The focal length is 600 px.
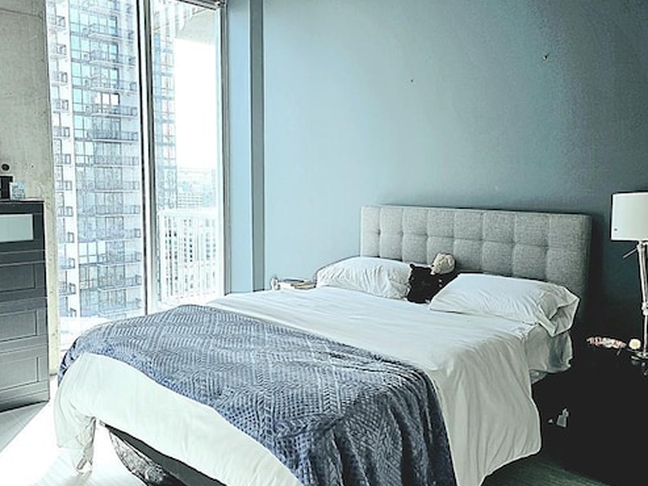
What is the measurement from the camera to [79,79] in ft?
14.9

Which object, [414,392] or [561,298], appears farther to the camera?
[561,298]

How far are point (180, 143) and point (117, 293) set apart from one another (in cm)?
139

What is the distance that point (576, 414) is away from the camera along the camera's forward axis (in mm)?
2839

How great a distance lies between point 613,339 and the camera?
3.13 metres

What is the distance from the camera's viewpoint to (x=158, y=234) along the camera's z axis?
5.12 m

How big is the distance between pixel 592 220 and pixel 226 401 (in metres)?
2.26

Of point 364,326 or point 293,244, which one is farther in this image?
point 293,244

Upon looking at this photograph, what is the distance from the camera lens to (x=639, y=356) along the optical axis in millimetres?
2916

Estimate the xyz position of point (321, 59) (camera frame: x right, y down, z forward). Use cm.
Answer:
(-2, -145, 475)

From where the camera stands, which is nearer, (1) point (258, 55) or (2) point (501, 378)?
(2) point (501, 378)

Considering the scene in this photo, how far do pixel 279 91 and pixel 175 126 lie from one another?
947mm

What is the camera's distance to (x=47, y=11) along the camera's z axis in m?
4.32

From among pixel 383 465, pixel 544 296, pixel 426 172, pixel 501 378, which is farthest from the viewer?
pixel 426 172

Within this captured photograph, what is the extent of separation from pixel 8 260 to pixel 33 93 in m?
1.24

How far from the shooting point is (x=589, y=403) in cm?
278

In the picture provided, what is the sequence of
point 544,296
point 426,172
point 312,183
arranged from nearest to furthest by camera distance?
point 544,296 < point 426,172 < point 312,183

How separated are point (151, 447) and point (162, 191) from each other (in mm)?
3094

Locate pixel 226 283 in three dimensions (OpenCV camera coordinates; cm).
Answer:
(-91, 37, 561)

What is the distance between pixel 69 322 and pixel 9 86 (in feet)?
5.93

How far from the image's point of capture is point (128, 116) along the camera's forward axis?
4.85 metres

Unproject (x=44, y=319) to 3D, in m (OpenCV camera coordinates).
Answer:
(-1.73, 0.48, 3.70)

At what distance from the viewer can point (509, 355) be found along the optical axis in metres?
2.65
